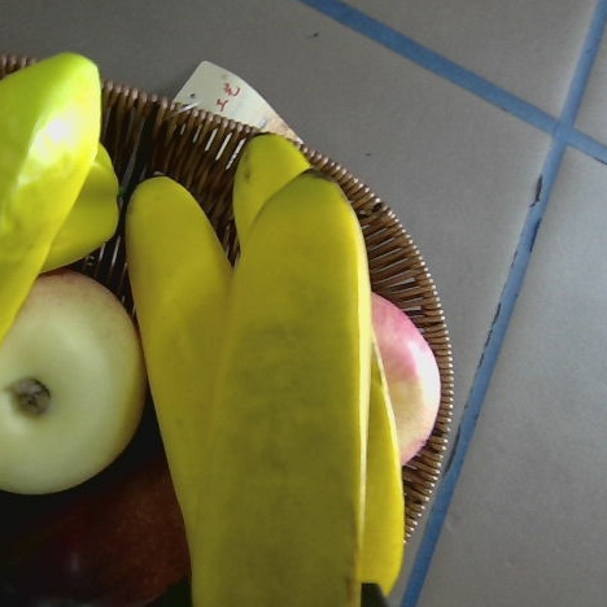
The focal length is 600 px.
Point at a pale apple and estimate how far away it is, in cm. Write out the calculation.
Position in the image: (53, 401)
Edge pixels: (16, 492), (114, 296)
Size in pixels = sqrt((114 - 16)^2 + (492 - 296)^2) = 219 px
True size ≈ 7.4 cm
Depth = focal length * true size / size in pixels = 600 * 7.4 / 219 = 20.3 cm
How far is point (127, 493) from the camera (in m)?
0.205
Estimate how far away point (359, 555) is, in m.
0.116
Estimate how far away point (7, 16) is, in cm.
26.0
